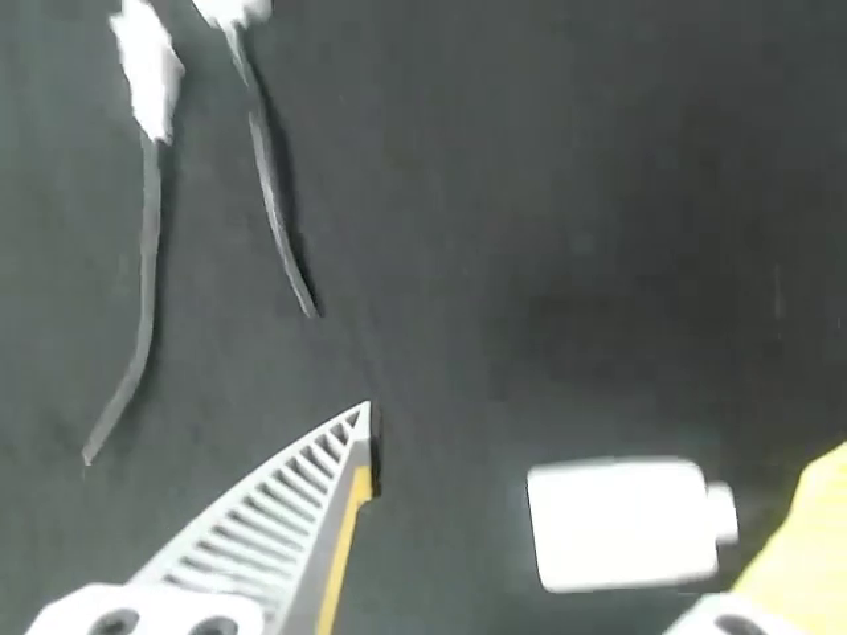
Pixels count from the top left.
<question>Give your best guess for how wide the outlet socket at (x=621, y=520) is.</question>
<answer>~0.038 metres</answer>
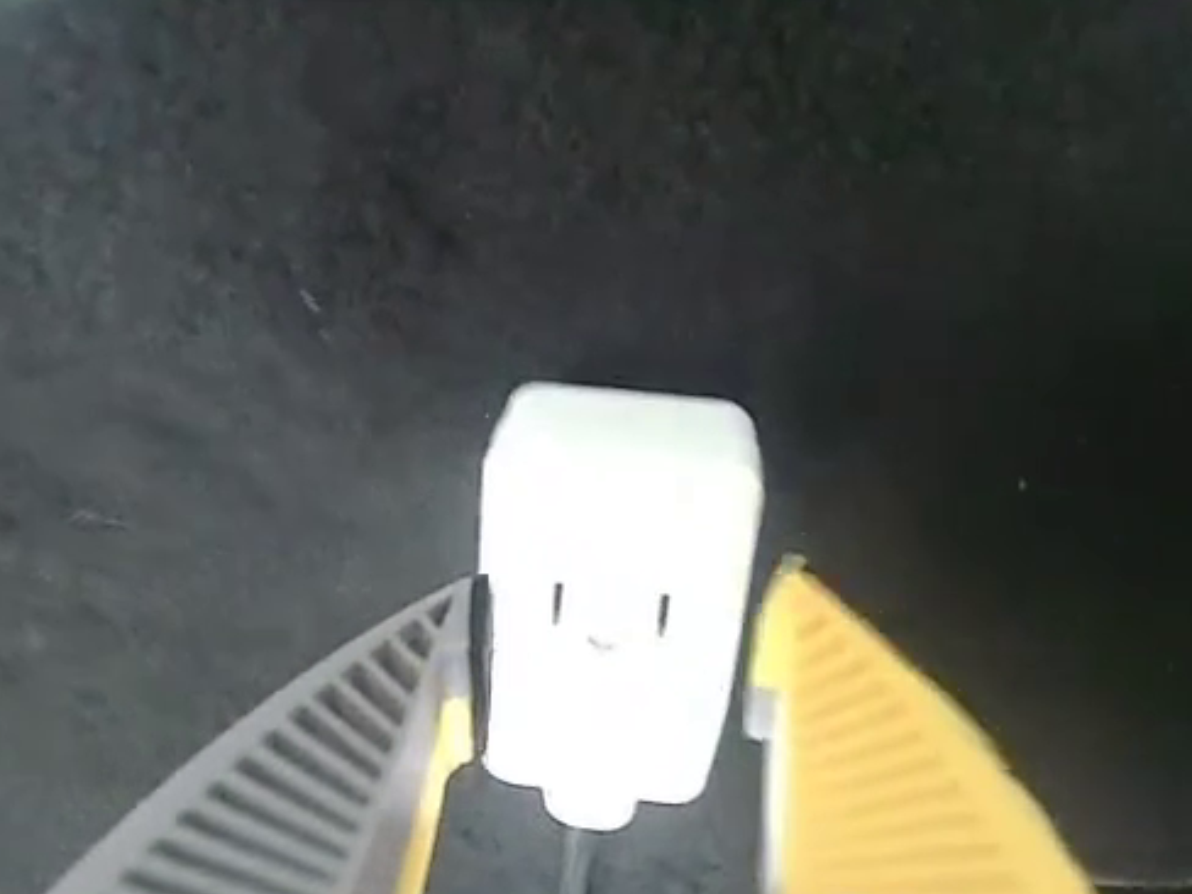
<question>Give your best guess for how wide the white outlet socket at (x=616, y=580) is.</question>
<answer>~0.028 metres</answer>
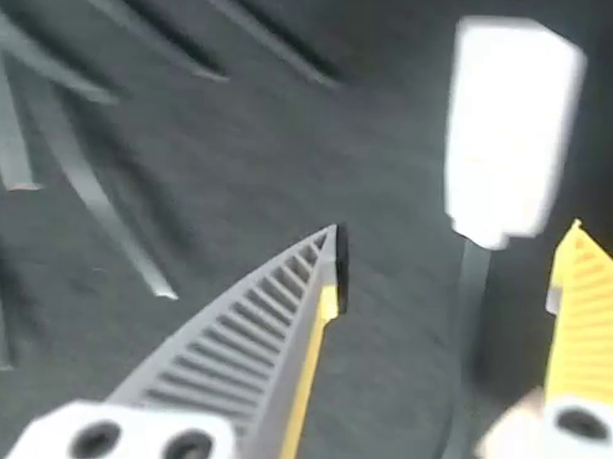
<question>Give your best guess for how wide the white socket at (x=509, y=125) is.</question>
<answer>~0.035 metres</answer>
